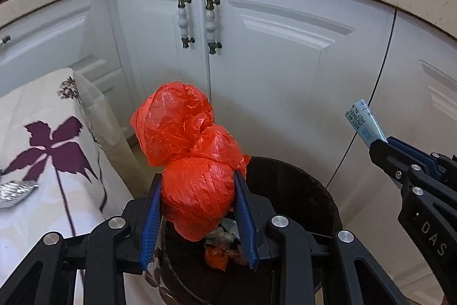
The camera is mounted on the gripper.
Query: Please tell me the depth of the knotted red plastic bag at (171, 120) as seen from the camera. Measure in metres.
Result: 0.119 m.
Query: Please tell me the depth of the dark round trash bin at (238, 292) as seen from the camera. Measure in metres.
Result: 0.288 m.
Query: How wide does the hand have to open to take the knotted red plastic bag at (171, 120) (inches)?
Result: 1.4 in.
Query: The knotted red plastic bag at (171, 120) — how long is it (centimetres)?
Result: 5.2 cm.
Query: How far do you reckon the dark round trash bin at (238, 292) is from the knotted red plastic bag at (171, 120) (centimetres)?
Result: 33.4 cm.
